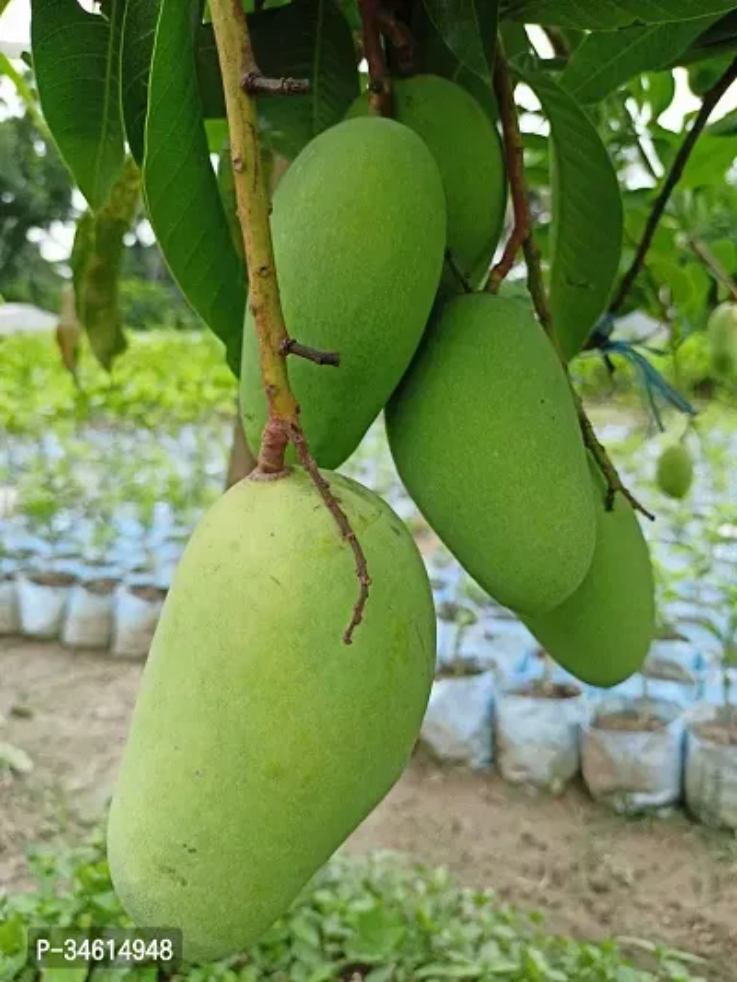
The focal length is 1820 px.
Relative to the camera, is the green mango at column 266, row 708 farther off than the mango leaf at column 579, row 218? Write 1 for yes and 0 for no.
0

In terms of depth, which comes first from the camera: point column 675, row 811 or point column 413, row 297?
Point column 413, row 297

Tell me the distance between the camera and the white poly bag at column 634, row 754. I need it in centimeters.
213.8 centimeters

How much distance separates the camera from point column 37, row 741 (centimeters)?
238.4 centimeters

In this photo, does point column 444, row 2 lie less than 90 centimeters from the point the shot was taken from? Write 1 for yes and 0 for no.
1

